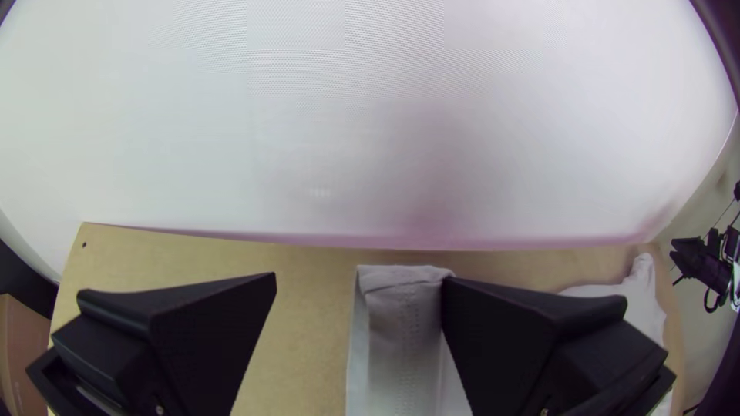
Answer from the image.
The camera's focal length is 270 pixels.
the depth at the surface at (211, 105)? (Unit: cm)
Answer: 12.7
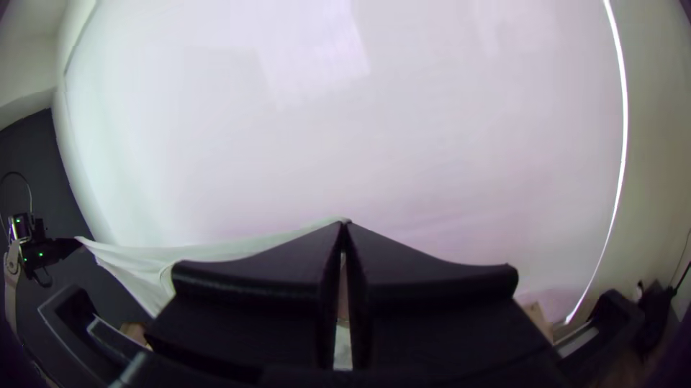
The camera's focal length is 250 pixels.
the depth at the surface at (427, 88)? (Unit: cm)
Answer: 32.8
